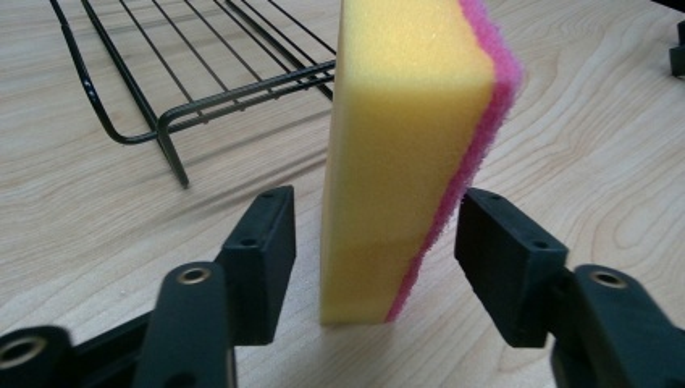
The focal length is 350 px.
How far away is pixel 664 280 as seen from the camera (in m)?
0.164

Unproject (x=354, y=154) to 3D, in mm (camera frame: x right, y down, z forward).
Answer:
(2, -8, 73)

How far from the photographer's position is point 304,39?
27.8 centimetres

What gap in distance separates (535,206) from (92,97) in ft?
0.683

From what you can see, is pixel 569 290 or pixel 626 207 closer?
pixel 569 290

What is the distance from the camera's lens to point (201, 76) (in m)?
0.235

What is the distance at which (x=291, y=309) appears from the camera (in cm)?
14.1

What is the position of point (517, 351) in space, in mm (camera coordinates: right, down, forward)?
(69, 62, 138)

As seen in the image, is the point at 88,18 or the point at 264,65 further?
the point at 88,18

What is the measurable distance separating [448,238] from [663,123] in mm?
205

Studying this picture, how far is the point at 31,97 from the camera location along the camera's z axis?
207 millimetres

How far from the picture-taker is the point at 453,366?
0.132m

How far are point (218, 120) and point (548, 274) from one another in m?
0.190

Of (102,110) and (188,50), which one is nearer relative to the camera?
(102,110)

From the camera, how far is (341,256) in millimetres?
102

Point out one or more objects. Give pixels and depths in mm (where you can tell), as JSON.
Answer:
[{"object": "sponge", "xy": [412, 154], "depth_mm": 72}, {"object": "wire rack", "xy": [194, 73]}]

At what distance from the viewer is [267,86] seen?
0.519ft

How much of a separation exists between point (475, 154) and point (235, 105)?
0.121 meters
